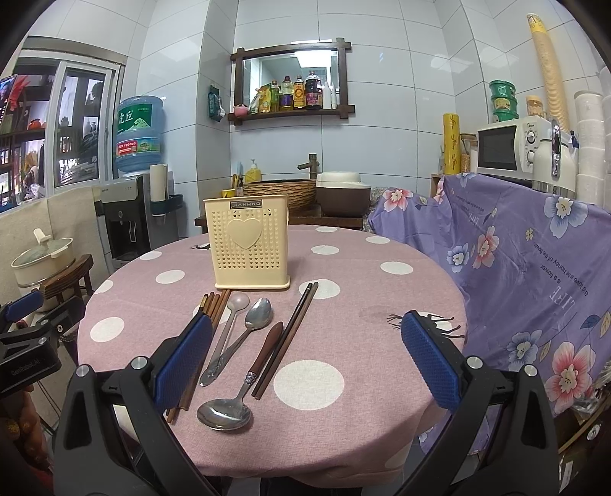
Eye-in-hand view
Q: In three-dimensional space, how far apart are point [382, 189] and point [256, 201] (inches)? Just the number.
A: 36.7
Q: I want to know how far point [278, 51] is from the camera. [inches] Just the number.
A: 43.2
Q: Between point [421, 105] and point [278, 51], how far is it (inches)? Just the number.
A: 37.5
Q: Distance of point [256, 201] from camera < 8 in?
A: no
